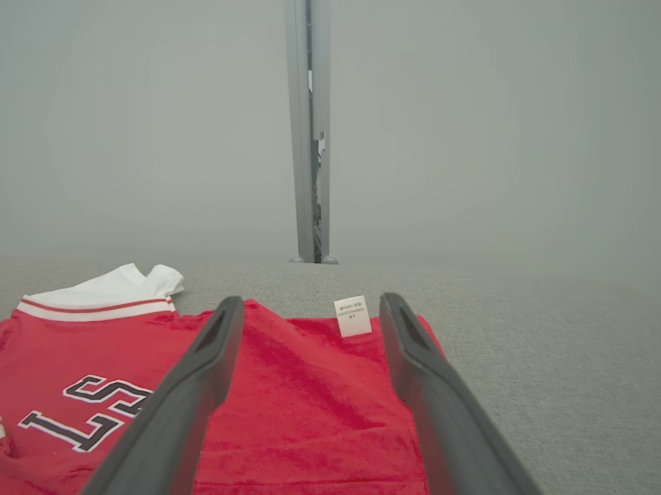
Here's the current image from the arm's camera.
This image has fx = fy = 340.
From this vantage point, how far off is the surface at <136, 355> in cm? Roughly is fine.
about 25cm
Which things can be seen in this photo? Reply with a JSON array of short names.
["red garment", "white tag", "gripper fingers", "grey surface", "grey partition panels", "metal posts"]
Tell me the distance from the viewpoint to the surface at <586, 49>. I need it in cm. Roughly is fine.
about 55cm
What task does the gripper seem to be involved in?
It seems to be handling or folding a piece of clothing laid on a flat surface.
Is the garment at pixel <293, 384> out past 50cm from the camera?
nope
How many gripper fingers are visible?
Two gripper fingers are visible.
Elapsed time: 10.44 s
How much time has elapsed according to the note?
10.44 seconds
